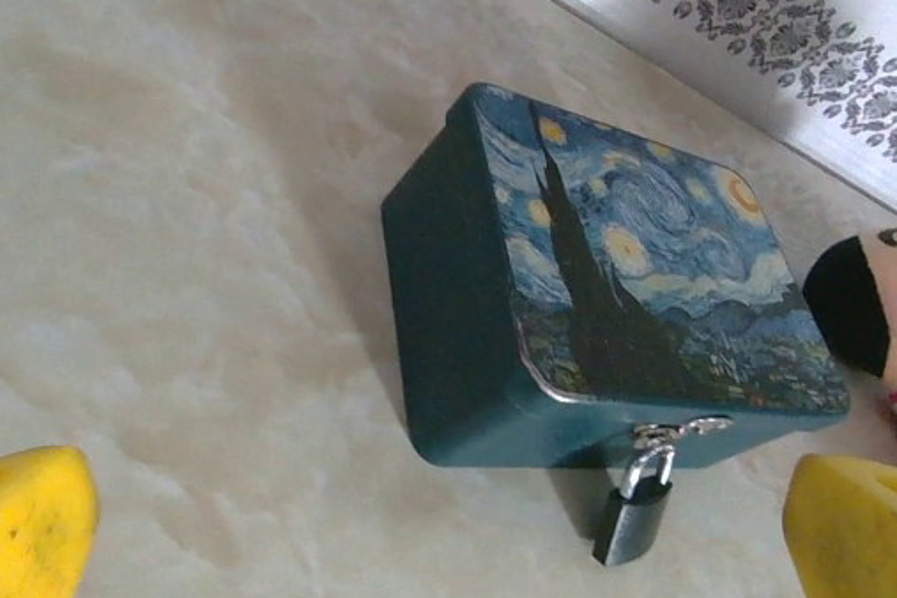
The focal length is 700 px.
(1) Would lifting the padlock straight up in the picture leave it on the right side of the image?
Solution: yes
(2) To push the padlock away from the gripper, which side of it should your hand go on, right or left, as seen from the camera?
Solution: left
